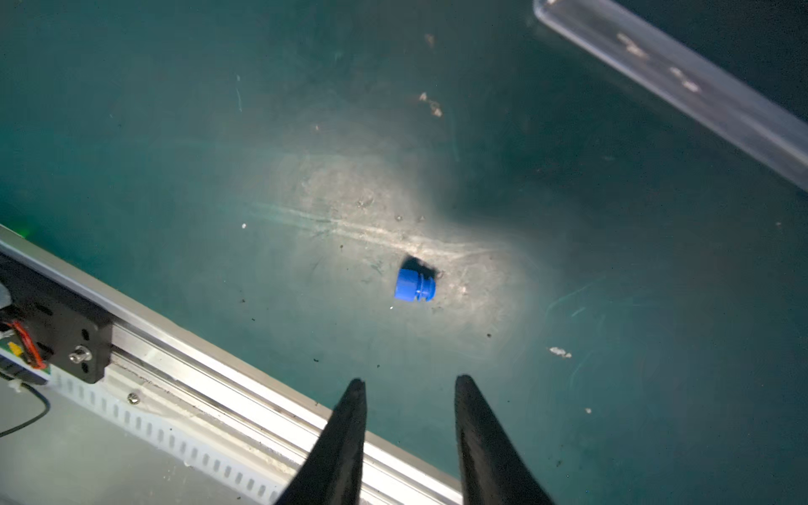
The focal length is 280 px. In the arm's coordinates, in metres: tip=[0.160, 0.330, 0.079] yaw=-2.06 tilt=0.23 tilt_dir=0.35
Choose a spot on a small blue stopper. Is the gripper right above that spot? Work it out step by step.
Small blue stopper: at (413, 288)
Going straight down, the gripper lands at: (425, 302)
Offset right in the image: about -0.006 m
Offset up in the image: about 0.009 m
Image right, in the arm's axes = (cos(yaw), sin(yaw)) = (cos(-2.06), sin(-2.06)) = (-0.470, -0.883)
Image up, in the arm's axes = (-sin(yaw), cos(yaw)) = (0.883, -0.470)
Move = offset right * image right + offset up * image up = -0.006 * (-0.470, -0.883) + 0.009 * (0.883, -0.470) = (0.011, 0.001) m
Target = tip + move = (0.160, 0.330) + (0.011, 0.001) = (0.171, 0.331) m
Distance to move = sqrt(0.011^2 + 0.001^2) = 0.011 m
Lined up (within 0.02 m)? 0.011 < 0.02, so yes
